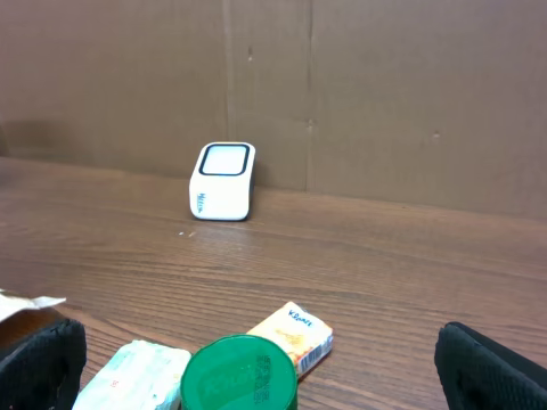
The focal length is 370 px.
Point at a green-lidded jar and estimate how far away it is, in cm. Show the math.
Pixel: (239, 377)
Edges: (185, 372), (294, 372)
Apparent size = 294 - 185 = 109 px
Physical size ~ 6.2 cm
Depth = focal length * physical size / apparent size = 370 * 6.2 / 109 = 21.0 cm
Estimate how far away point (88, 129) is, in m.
0.792
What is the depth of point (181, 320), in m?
0.367
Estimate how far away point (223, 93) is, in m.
0.641
